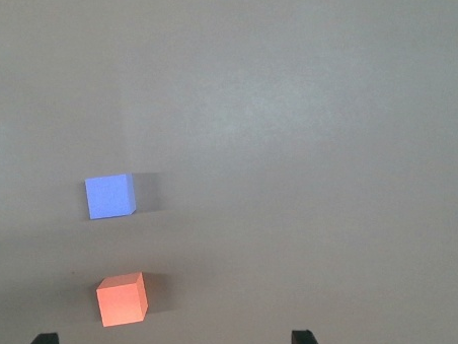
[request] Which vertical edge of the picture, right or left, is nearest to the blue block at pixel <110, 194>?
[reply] left
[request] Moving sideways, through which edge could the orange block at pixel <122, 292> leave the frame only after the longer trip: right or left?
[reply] right
